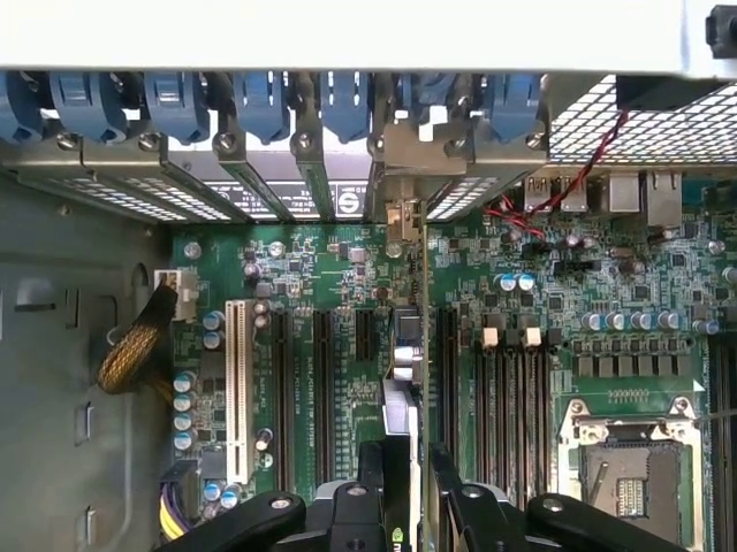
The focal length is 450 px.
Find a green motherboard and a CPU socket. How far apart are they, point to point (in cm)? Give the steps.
Green motherboard: pixel (335, 259), depth ~ 22.9 cm
CPU socket: pixel (627, 482), depth ~ 23.0 cm
Offset in the image plane ~ 18.8 cm
Depth offset = 23.0 - 22.9 = 0.1 cm
Distance = sqrt(offset in the image plane**2 + depth offset**2) = sqrt(18.8**2 + 0.1**2) = 18.8 cm
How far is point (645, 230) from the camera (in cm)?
22.5
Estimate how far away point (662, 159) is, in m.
0.191
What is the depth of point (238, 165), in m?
0.122
